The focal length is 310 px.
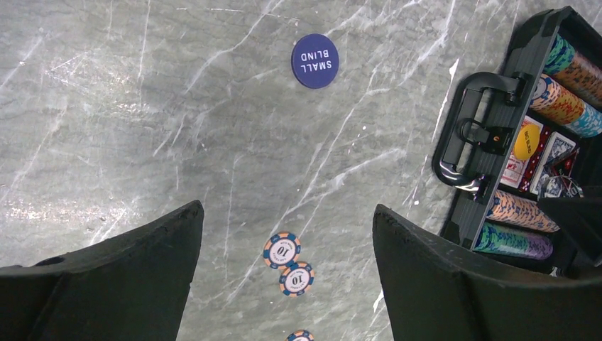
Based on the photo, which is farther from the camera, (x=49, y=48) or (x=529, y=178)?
(x=529, y=178)

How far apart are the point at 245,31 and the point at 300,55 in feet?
0.169

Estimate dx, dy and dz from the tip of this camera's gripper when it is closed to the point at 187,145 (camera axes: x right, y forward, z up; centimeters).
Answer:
(-8.8, 10.6, 4.0)

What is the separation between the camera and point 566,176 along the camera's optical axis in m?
0.443

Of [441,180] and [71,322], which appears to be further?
[441,180]

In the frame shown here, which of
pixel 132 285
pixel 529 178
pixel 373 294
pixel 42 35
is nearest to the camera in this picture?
pixel 132 285

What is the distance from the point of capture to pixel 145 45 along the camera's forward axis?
0.226 metres

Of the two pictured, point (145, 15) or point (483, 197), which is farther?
point (483, 197)

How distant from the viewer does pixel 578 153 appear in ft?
1.487

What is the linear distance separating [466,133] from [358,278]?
0.699 ft

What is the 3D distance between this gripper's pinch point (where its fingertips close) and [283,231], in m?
0.168

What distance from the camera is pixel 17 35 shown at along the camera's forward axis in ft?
0.646

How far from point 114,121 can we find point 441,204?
376mm

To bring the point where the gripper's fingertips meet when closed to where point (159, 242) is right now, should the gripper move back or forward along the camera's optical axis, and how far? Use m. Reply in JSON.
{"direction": "back", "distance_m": 0.047}

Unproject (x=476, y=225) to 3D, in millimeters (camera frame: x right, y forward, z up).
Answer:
(211, 363, -63)

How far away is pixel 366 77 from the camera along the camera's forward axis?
309mm

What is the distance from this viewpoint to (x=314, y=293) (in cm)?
34.8

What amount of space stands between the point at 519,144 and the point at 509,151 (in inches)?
2.22

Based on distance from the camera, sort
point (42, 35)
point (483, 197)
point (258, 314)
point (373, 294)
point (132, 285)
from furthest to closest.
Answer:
point (373, 294) → point (483, 197) → point (258, 314) → point (42, 35) → point (132, 285)

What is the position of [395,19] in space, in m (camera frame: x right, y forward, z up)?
(0.096, 0.307, 0.154)

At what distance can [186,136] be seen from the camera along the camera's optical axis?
0.831 ft

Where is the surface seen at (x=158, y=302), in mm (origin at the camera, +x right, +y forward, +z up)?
(-48, 102, -44)

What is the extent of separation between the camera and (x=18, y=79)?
7.95 inches

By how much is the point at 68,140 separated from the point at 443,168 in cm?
36.7

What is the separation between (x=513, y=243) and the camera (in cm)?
40.8

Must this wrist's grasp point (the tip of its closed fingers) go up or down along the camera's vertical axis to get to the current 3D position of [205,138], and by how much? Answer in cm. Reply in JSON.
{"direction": "up", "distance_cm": 4.6}

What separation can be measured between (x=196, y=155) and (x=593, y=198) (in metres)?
0.372
